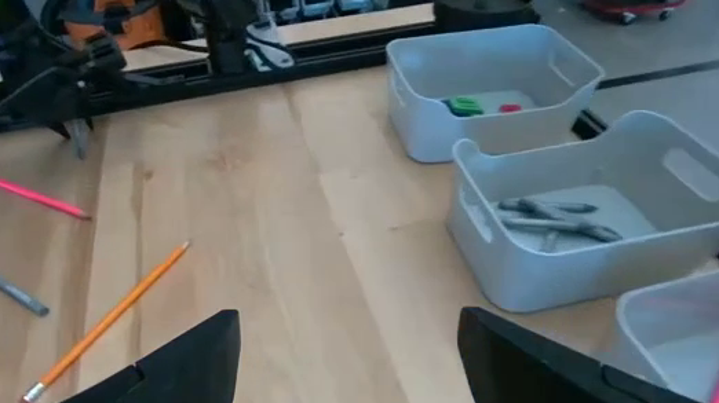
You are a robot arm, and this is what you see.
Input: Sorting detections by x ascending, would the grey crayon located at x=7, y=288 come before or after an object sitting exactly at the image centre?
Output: before
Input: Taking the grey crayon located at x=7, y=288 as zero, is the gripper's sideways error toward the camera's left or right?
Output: right
